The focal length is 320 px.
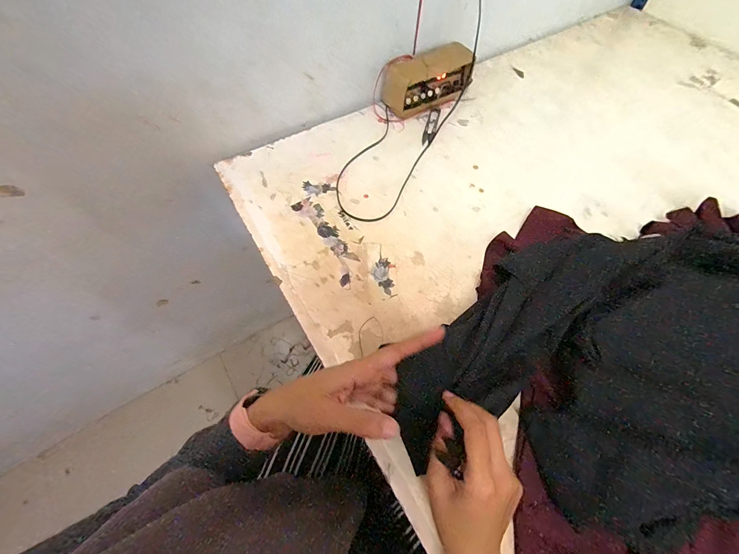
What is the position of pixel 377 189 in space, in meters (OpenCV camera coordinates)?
(0.013, -0.158, 0.578)

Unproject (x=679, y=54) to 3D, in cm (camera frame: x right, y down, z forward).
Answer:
(75.1, -53.9, 77.0)

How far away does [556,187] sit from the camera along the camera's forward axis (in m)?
0.580

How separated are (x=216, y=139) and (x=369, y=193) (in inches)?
11.71

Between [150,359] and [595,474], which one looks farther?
[150,359]

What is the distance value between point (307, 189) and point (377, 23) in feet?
1.071

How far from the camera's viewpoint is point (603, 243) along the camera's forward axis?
463 millimetres

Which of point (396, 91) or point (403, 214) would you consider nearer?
point (403, 214)

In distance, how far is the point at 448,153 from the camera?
2.015ft

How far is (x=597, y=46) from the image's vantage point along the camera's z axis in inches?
31.34

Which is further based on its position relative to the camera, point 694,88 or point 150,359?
point 150,359

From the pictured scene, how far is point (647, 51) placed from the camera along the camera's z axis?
0.780 m

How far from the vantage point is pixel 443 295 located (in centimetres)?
48.4

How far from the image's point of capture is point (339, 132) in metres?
0.644

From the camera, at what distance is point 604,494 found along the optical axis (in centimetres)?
33.7

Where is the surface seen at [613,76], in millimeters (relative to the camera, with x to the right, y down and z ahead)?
(557, -457, 727)

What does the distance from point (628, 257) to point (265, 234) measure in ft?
1.753

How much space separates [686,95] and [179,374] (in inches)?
62.73

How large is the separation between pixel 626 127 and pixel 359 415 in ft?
2.513

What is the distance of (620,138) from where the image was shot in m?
0.625

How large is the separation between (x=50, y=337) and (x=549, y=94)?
1289 mm

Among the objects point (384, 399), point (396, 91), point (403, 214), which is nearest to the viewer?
point (384, 399)

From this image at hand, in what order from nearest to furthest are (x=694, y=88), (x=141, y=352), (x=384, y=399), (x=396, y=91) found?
(x=384, y=399) < (x=396, y=91) < (x=694, y=88) < (x=141, y=352)
